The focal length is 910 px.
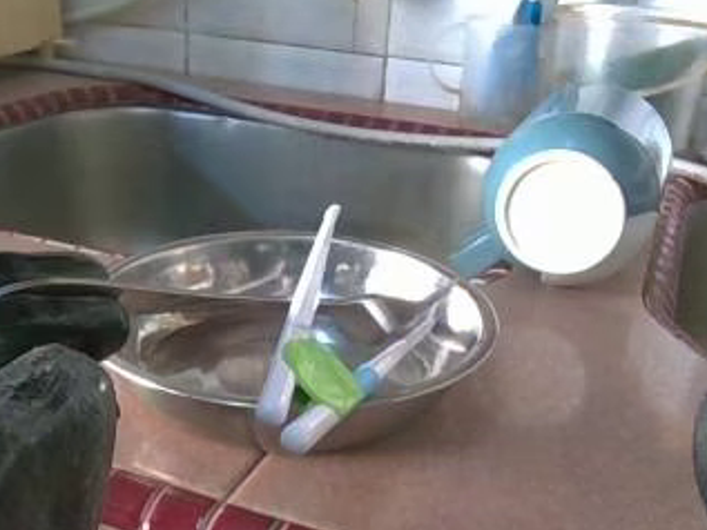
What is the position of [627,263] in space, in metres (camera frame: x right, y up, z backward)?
(0.122, 0.000, -0.406)

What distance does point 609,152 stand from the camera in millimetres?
386

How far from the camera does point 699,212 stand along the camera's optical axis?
610mm

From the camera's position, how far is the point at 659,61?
23.24 inches

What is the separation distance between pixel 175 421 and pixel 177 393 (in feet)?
0.06

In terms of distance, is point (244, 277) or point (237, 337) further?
point (244, 277)

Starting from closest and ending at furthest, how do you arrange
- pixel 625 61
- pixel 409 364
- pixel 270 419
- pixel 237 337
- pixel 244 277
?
pixel 270 419, pixel 409 364, pixel 237 337, pixel 244 277, pixel 625 61

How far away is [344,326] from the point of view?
1.117ft

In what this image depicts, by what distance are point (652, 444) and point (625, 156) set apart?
5.44 inches

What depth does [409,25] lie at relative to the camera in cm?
74.8

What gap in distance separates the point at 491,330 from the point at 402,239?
0.40 m

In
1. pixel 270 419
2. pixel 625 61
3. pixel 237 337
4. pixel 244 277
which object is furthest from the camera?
pixel 625 61

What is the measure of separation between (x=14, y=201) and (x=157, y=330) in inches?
15.76

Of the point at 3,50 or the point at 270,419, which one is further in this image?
the point at 3,50

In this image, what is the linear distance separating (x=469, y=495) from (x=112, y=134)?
1.840ft

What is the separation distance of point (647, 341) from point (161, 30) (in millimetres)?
592

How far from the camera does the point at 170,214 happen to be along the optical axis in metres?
0.77

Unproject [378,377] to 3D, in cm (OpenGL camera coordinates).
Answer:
(0.8, -3.5, -27.5)

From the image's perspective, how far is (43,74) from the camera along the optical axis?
787 millimetres

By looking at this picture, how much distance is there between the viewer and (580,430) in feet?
0.99

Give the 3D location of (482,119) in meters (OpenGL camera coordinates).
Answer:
(0.096, 0.107, -0.687)

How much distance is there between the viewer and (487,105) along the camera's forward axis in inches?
26.83
